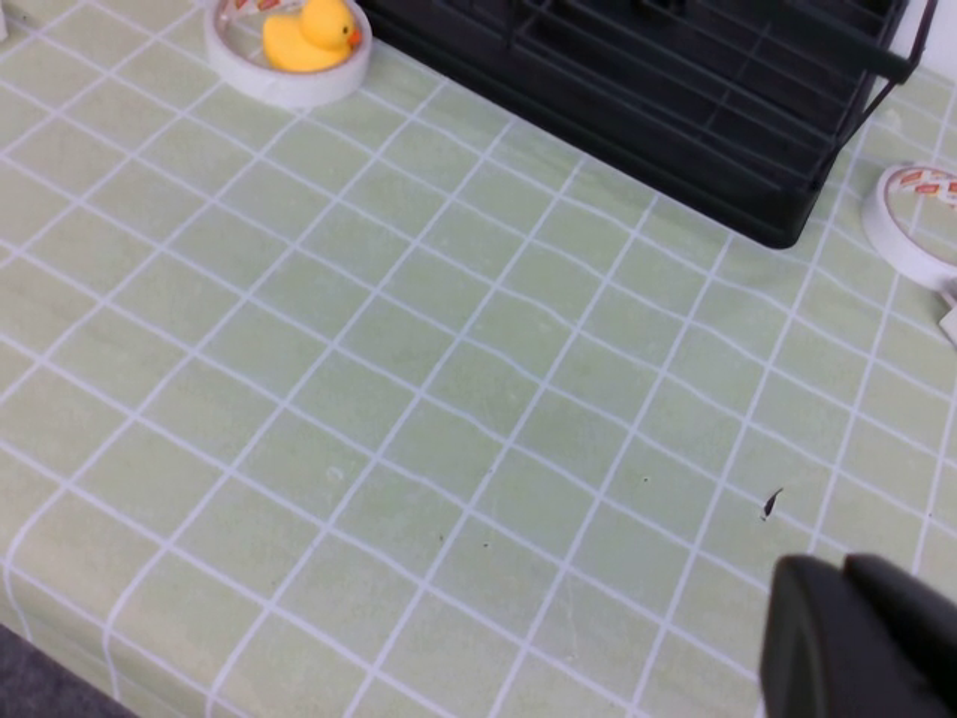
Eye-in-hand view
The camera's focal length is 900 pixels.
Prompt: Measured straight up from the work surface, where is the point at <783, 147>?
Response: Roughly 2.8 centimetres

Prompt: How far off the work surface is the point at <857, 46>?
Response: Roughly 12.5 centimetres

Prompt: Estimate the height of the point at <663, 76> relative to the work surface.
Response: Roughly 2.7 centimetres

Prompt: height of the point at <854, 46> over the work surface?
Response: Roughly 12.4 centimetres

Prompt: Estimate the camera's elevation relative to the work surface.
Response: Roughly 35.6 centimetres

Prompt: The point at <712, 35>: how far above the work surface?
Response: Roughly 2.7 centimetres

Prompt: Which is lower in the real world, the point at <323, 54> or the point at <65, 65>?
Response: The point at <65, 65>

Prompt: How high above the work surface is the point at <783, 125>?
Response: Roughly 2.8 centimetres

